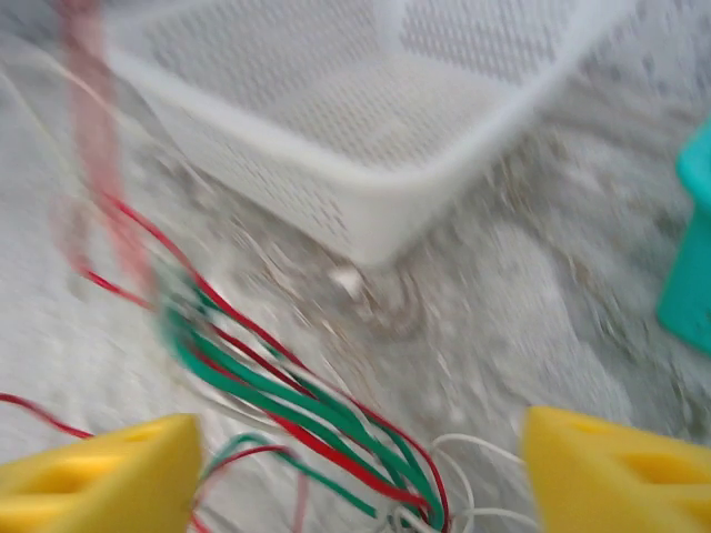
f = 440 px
Query: Before grasping the teal basket at column 684, row 304, should you move the gripper right?
Result: Yes.
Query: depth of the teal basket at column 684, row 304
Result: ~226 millimeters.
Query: How much should the claw move across and up or down to aim at the white basket at column 349, row 113?
Result: 7 millimeters to the left, 30 millimeters up.
Query: How far ahead of the fingertips is the white basket at column 349, row 113, measured along the gripper's pointing direction?
Result: ~350 millimeters.
